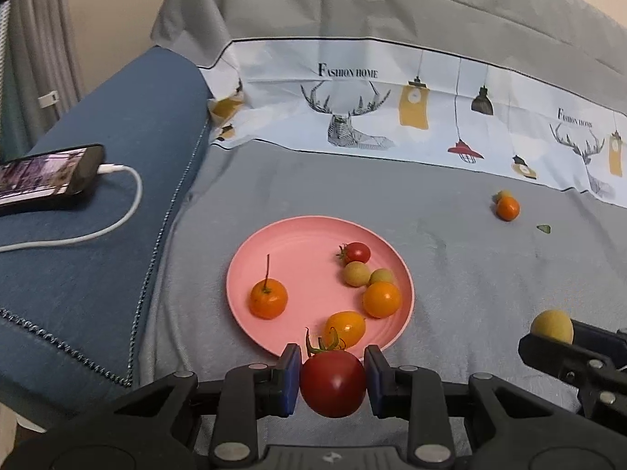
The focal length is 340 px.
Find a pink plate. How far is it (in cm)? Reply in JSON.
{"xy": [279, 239], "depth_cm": 40.6}
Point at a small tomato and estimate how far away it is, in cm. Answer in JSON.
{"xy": [358, 252], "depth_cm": 39.2}
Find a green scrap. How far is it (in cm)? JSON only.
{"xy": [545, 227], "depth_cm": 50.7}
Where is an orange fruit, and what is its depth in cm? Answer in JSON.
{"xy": [506, 207], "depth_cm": 49.4}
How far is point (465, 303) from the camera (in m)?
0.389
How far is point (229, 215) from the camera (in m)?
0.423
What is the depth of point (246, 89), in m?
0.602
